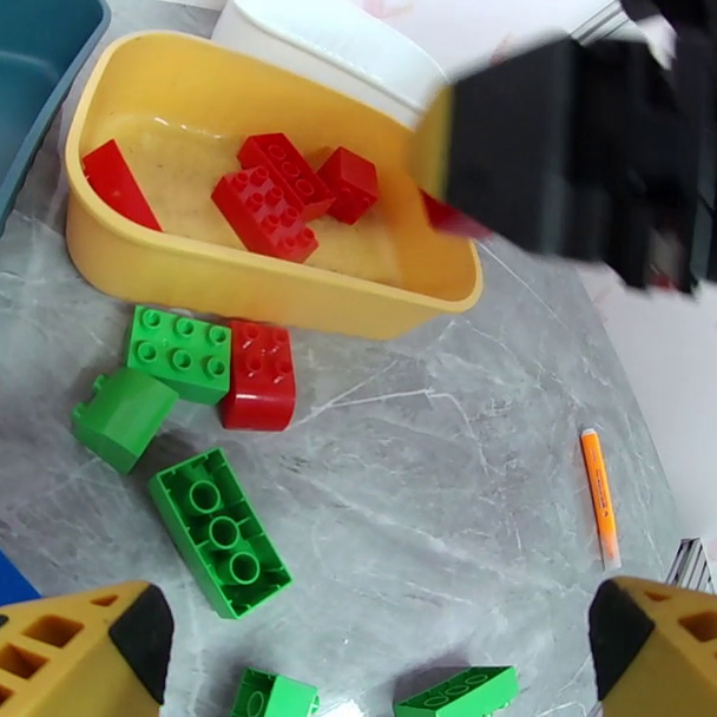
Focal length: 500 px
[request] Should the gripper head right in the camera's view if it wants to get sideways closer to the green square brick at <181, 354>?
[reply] no
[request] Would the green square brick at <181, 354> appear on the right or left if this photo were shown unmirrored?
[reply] left
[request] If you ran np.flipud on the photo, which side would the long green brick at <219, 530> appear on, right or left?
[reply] left
